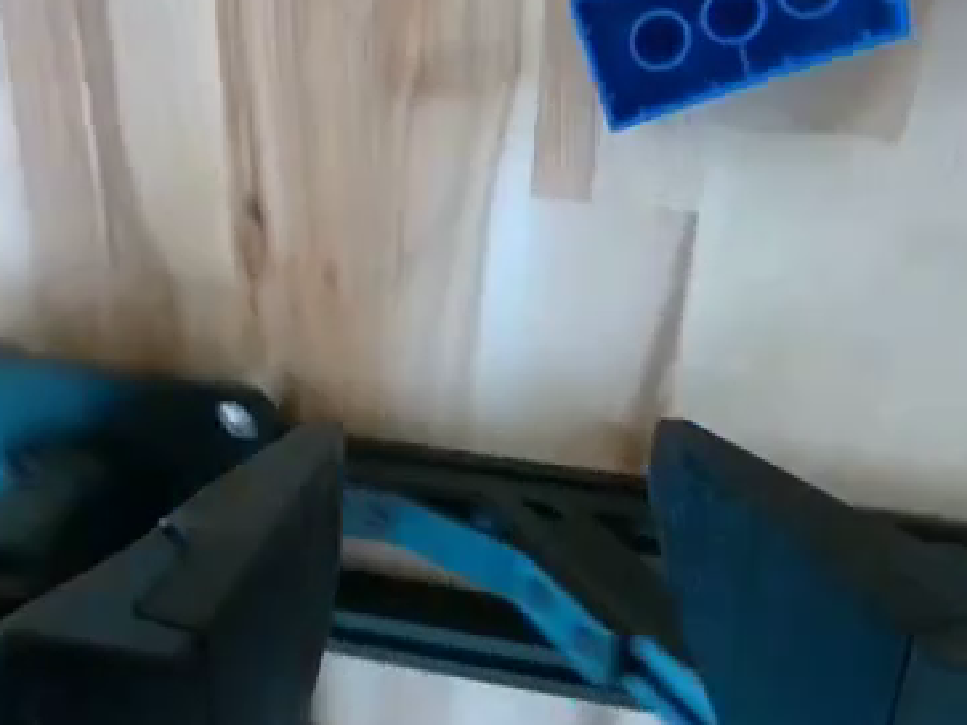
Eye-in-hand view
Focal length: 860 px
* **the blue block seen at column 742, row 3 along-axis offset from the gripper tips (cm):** 10.4
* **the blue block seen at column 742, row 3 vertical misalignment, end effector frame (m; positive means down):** -0.055
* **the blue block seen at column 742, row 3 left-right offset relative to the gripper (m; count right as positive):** 0.057
